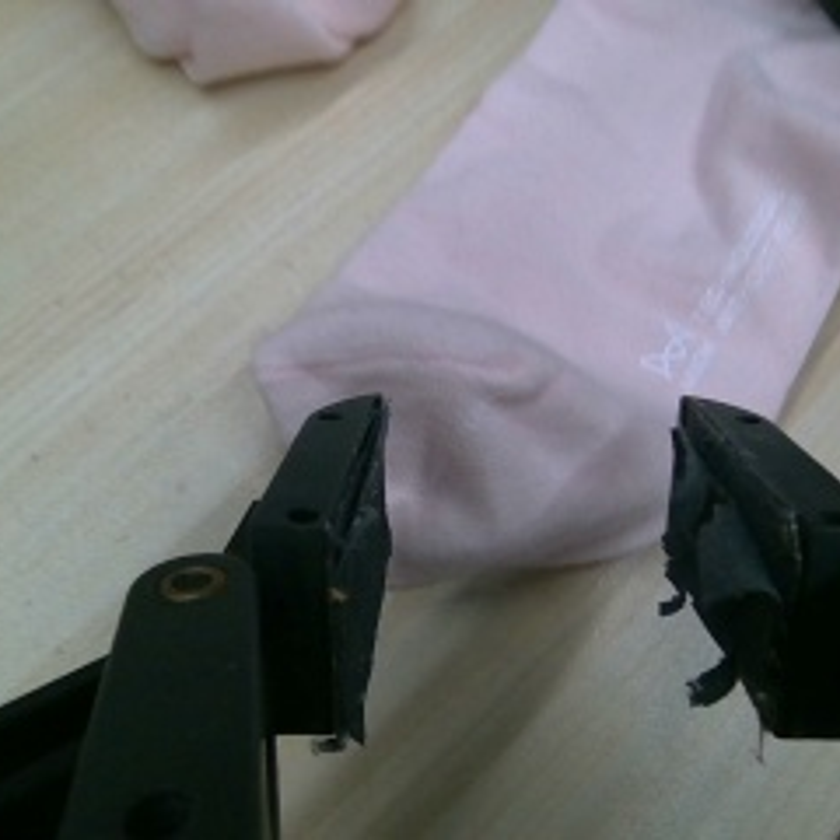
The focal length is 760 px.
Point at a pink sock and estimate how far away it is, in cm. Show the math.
Location: (596, 274)
Endpoints: (465, 122), (779, 407)
Size in pixels = sqrt((779 - 465)^2 + (407 - 122)^2) = 424 px
Real size ≈ 8.2 cm
Distance from the camera = focal length * real size / size in pixels = 760 * 8.2 / 424 = 14.7 cm
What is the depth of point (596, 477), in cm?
10.3
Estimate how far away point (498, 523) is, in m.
0.099
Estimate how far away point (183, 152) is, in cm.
14.7
